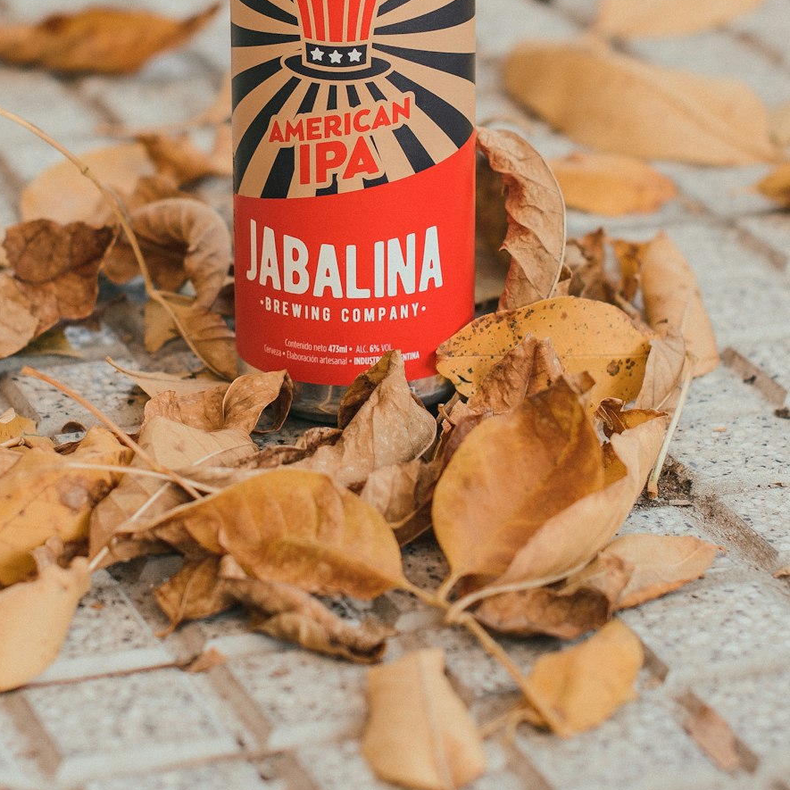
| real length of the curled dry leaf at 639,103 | 9.3 cm |
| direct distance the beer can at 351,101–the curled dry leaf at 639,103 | 21.5 cm |
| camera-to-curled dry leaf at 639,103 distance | 82.7 cm |
